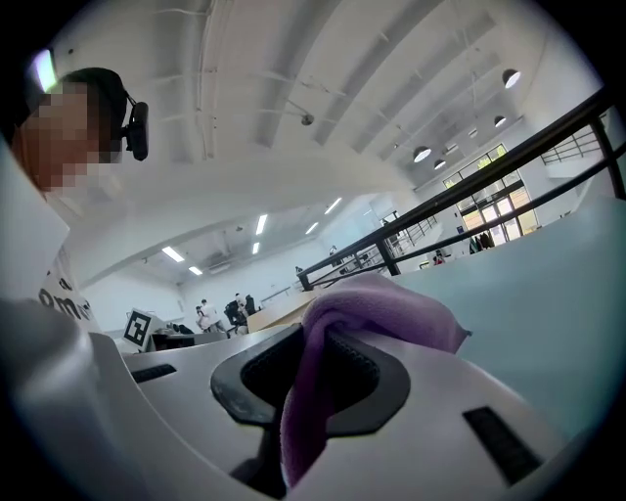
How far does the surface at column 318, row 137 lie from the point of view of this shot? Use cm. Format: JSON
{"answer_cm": 314.6}
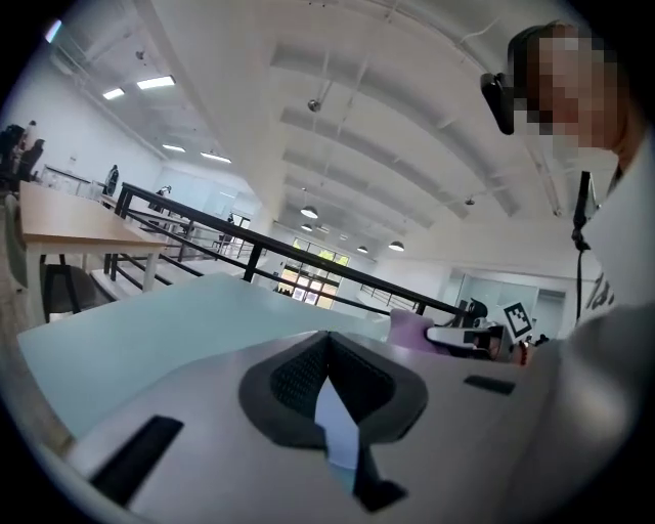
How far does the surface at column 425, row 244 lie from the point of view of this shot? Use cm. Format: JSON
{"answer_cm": 523.1}
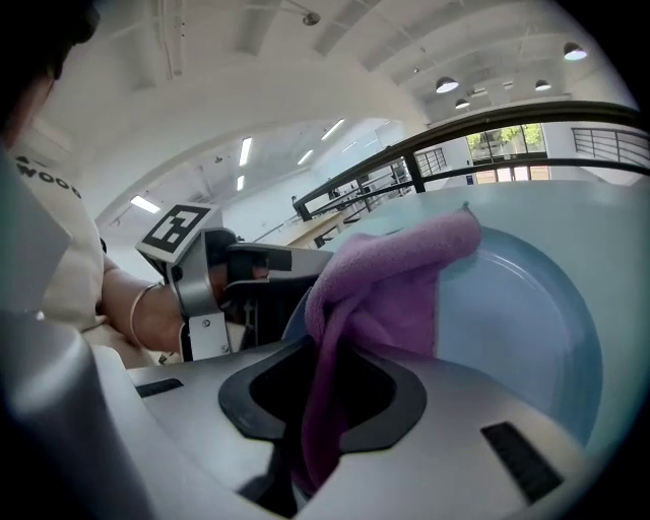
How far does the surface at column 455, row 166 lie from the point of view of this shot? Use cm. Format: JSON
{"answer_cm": 441.2}
